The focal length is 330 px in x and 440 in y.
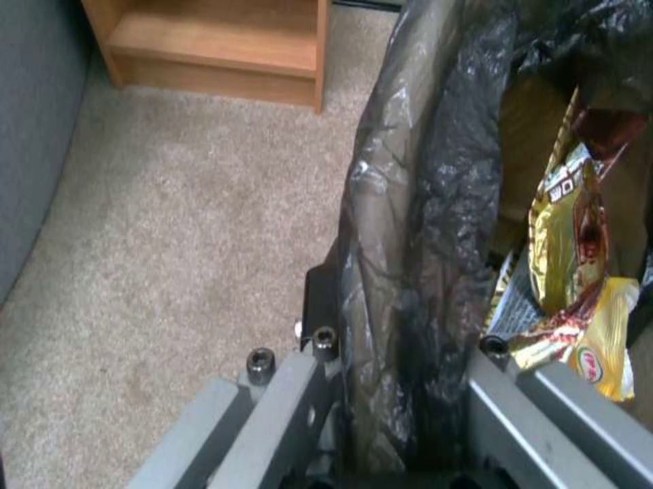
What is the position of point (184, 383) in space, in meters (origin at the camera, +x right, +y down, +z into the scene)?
(-0.189, 0.138, 0.441)

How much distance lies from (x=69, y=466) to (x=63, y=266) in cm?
22.5

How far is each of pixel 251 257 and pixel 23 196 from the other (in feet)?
1.110

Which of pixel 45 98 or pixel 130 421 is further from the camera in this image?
pixel 45 98

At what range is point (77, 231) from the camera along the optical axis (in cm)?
52.6

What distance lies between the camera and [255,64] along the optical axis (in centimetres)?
62.8

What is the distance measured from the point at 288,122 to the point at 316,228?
0.672 ft

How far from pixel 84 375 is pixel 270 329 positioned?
0.249 m

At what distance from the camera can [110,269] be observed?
1.650 ft

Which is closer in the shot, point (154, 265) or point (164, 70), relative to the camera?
point (154, 265)

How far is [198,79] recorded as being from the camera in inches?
26.45

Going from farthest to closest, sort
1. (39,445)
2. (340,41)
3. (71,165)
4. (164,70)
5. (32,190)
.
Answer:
(340,41) > (164,70) > (71,165) > (32,190) > (39,445)

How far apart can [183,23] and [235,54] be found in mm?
136

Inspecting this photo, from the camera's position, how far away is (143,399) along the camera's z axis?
0.429 meters

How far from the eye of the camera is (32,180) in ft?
1.654

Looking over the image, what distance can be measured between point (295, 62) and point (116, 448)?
543 millimetres

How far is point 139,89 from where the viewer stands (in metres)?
0.677

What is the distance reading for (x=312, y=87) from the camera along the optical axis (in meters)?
0.662

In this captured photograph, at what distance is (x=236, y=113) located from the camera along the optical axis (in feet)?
2.198

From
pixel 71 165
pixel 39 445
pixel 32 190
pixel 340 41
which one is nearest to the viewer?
pixel 39 445

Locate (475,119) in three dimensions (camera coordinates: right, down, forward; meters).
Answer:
(0.049, -0.031, 0.109)

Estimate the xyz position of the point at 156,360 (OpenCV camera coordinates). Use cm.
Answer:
(-23.1, 11.8, 45.1)

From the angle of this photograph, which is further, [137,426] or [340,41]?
[340,41]
